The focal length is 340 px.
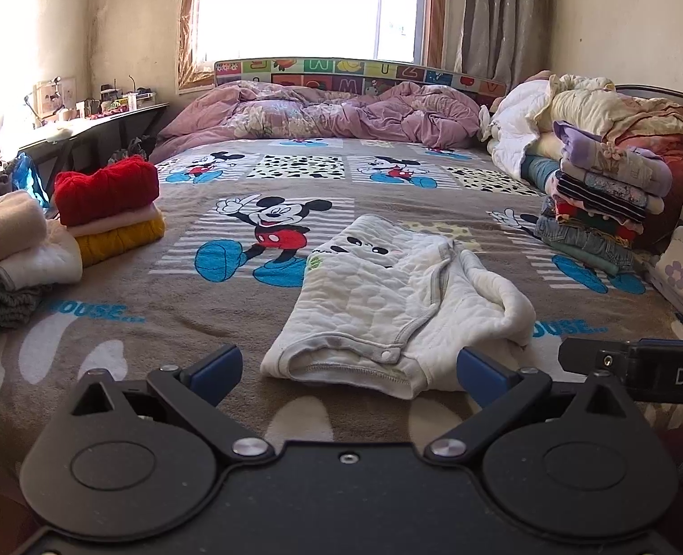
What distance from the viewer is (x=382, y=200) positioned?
0.69 meters

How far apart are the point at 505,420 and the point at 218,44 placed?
6.986ft

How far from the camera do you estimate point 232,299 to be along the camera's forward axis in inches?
15.12

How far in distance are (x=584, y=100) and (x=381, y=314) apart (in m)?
0.92

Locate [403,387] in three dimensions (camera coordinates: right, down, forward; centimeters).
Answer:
(5.3, 9.4, 27.3)

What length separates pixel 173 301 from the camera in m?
0.37

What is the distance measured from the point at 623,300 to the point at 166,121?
2.23m

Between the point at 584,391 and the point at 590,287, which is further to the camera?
the point at 590,287

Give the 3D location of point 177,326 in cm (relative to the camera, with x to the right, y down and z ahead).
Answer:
(-18.1, 5.5, 33.6)

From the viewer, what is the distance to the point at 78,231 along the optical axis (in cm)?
39.4

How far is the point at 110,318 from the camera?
1.086 feet

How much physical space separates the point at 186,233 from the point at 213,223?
59 mm

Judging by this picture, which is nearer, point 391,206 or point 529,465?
point 529,465

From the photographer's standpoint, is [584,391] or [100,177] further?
[100,177]

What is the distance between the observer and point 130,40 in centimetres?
136.3

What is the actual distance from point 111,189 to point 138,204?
2.22 inches

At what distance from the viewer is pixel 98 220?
418 mm

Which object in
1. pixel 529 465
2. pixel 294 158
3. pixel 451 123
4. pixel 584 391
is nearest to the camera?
pixel 529 465

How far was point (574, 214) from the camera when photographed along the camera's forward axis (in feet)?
1.70

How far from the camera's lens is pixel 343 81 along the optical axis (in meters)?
1.62

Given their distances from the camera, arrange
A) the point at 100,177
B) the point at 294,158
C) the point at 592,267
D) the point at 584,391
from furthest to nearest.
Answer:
the point at 294,158, the point at 592,267, the point at 100,177, the point at 584,391

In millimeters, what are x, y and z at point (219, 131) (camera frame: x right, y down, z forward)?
(-569, -668, 1371)

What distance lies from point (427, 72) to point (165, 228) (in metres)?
1.67
